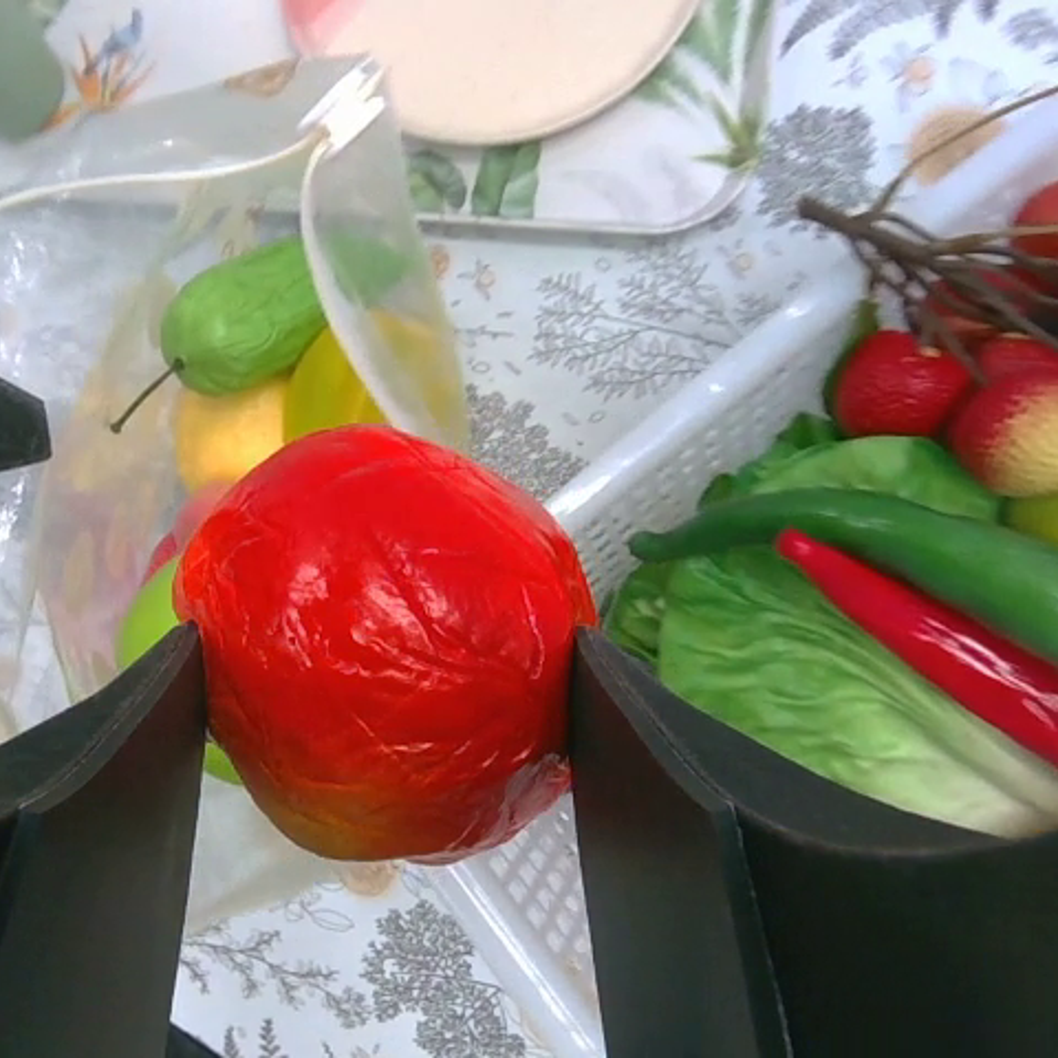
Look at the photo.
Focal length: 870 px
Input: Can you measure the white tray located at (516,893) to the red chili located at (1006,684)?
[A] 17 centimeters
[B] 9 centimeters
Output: A
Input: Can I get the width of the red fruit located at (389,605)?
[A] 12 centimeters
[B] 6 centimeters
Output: B
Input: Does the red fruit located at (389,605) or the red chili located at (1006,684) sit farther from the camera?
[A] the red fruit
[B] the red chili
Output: B
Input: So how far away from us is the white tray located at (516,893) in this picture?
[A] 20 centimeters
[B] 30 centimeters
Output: B
